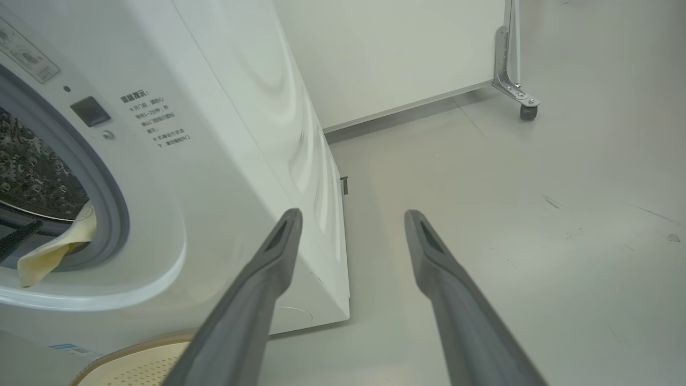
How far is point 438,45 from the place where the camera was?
721 millimetres

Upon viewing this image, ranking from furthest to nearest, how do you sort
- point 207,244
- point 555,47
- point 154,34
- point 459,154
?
point 555,47
point 459,154
point 207,244
point 154,34

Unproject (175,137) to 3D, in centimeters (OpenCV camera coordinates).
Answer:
(-12.5, -4.1, 19.9)

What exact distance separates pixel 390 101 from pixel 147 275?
0.726 meters

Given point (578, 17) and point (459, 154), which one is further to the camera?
point (578, 17)

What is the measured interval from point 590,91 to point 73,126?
1087mm

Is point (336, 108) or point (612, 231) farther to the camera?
point (336, 108)

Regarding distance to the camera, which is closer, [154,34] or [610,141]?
[154,34]

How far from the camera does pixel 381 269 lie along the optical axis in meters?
0.522

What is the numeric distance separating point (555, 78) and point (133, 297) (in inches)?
46.90

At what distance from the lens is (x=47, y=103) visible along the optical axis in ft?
0.632

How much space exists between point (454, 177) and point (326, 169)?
318 millimetres

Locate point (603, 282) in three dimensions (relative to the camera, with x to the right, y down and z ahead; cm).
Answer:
(40.3, 14.0, 38.7)

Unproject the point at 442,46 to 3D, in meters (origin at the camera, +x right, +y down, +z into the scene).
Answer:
(0.285, -0.401, 0.724)

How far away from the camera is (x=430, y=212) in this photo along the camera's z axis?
58.8 centimetres

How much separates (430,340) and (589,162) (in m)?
0.517

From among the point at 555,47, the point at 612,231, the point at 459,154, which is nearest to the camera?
the point at 612,231

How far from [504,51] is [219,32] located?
32.26 inches

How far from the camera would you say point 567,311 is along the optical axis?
0.376 m

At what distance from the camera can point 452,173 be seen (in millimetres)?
658

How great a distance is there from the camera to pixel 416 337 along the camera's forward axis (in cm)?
41.6

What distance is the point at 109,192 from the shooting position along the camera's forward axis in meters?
0.249

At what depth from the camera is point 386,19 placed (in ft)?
2.183
